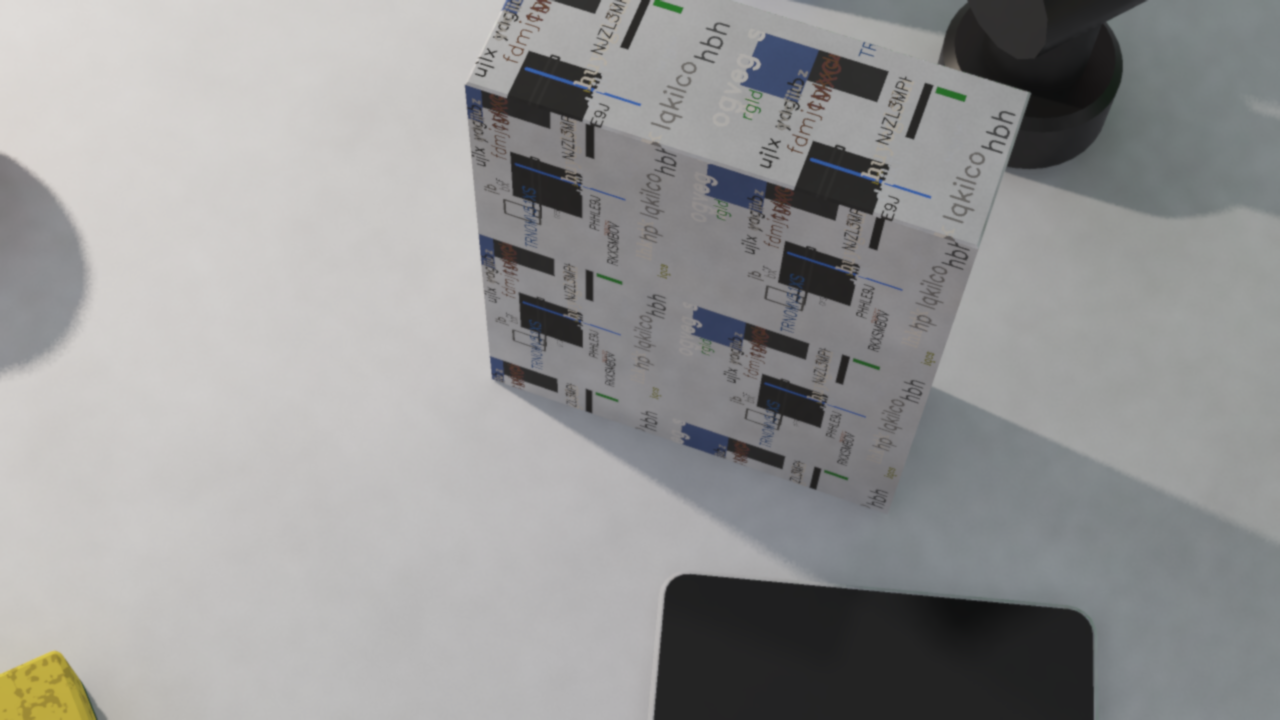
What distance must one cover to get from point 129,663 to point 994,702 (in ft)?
1.012

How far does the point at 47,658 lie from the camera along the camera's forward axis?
2.254 feet

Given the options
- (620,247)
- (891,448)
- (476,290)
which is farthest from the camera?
(476,290)

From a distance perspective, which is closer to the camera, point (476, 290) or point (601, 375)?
point (601, 375)

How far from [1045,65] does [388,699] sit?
34.8 centimetres

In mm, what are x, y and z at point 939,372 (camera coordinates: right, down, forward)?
(116, 5, 784)

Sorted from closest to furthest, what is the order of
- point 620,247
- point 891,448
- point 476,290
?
1. point 620,247
2. point 891,448
3. point 476,290

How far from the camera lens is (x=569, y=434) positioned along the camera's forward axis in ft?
2.520

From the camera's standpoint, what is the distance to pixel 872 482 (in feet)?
2.416

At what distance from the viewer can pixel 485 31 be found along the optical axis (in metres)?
0.853

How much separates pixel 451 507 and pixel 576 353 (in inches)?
3.05

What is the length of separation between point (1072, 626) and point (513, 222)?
0.825ft

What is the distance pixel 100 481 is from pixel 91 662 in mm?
71

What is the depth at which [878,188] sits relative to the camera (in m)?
0.588

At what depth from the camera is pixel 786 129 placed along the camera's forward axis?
0.597 m

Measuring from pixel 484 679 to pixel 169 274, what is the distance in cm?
21.0

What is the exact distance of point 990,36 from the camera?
77.5 cm

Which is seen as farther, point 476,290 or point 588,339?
point 476,290

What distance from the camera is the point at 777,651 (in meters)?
0.722

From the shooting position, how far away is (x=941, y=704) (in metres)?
0.715

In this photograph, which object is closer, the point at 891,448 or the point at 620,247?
the point at 620,247

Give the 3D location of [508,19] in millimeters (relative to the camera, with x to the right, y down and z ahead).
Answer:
(-40, -103, 612)

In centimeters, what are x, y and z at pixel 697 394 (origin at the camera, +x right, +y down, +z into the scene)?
(2.1, 1.2, 72.5)
